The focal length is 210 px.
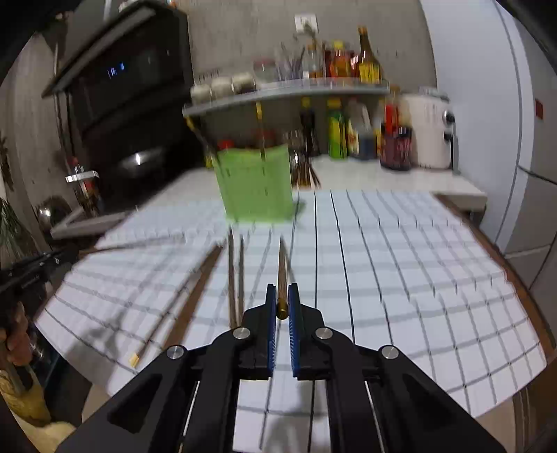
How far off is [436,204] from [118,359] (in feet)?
2.160

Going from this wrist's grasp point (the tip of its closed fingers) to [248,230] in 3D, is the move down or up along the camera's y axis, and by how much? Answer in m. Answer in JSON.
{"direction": "up", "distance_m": 0.052}

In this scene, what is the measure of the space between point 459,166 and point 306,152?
619mm

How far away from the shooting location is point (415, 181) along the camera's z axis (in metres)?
0.540

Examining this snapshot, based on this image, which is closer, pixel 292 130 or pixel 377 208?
pixel 377 208

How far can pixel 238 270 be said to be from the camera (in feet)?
1.008

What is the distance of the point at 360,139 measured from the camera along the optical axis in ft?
2.287

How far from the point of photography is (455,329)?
6.49 inches

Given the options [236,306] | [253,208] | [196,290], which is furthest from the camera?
[253,208]

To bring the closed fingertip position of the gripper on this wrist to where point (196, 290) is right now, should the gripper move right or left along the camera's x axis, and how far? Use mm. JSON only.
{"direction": "left", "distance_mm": 120}

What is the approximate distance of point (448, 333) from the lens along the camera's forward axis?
16.4cm

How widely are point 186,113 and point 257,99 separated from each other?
286mm

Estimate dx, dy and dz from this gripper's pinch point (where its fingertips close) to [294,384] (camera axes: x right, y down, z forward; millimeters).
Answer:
(11, 98, 34)

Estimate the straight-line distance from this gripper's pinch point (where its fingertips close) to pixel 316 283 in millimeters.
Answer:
147

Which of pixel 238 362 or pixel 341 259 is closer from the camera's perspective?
pixel 238 362

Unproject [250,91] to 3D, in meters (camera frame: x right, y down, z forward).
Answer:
(-0.119, -0.553, 0.667)

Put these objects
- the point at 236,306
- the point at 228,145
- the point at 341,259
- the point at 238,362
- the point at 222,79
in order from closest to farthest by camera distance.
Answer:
1. the point at 238,362
2. the point at 236,306
3. the point at 341,259
4. the point at 222,79
5. the point at 228,145

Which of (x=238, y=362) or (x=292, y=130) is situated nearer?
(x=238, y=362)

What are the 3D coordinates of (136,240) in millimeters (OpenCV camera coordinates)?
(-341, 6, 423)

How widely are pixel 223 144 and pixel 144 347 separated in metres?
0.820

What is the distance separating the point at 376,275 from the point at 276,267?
0.457ft

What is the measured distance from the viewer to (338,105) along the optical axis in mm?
670

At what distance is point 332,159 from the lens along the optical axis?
2.585ft

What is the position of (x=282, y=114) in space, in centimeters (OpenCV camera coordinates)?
(0.2, -50.8, 77.5)

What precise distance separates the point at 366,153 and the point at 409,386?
815 mm

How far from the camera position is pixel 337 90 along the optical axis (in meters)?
0.600

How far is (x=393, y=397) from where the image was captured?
0.135ft
